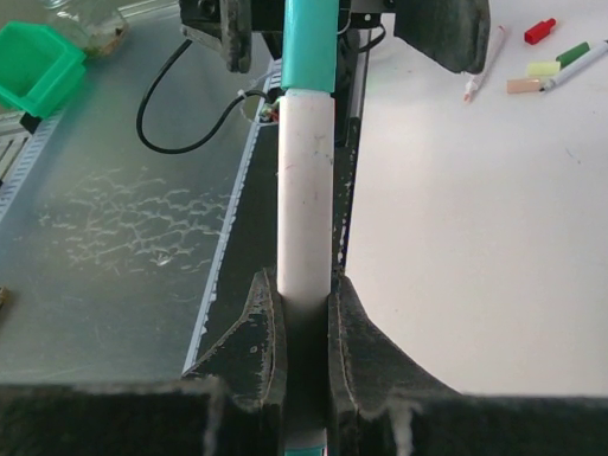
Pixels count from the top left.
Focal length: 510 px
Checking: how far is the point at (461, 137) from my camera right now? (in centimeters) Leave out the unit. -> 48.3
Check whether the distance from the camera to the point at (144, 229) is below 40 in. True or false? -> True.
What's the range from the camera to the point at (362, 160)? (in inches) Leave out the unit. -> 20.0
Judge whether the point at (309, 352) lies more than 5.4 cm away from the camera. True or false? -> True.
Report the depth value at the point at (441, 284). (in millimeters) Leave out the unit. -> 402
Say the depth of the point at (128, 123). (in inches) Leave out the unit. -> 27.0
